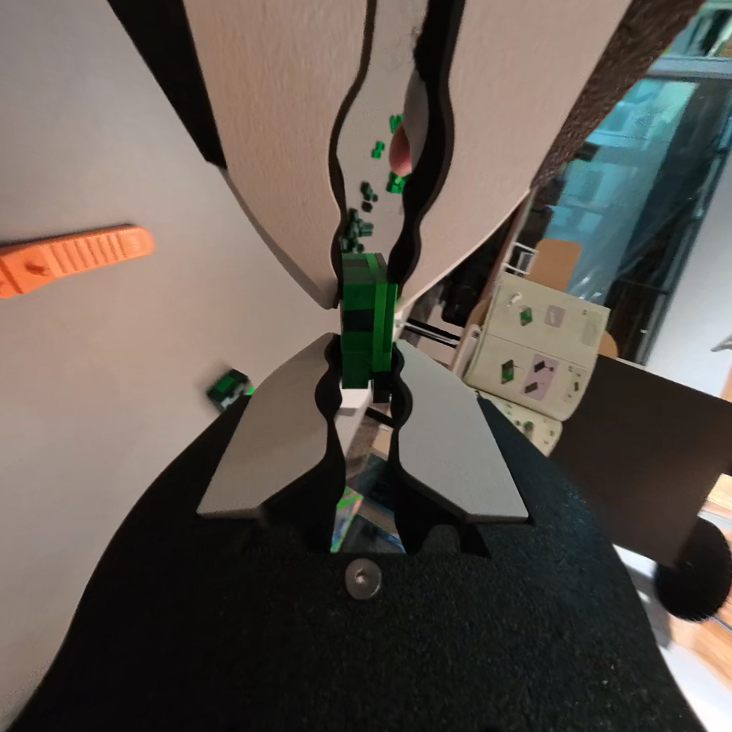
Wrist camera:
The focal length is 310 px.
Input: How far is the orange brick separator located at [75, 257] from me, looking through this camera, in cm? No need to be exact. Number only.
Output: 14
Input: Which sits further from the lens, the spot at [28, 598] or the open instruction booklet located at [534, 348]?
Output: open instruction booklet located at [534, 348]
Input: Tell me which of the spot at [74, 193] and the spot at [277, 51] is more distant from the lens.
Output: spot at [74, 193]
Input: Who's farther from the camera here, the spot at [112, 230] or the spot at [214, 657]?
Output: spot at [112, 230]
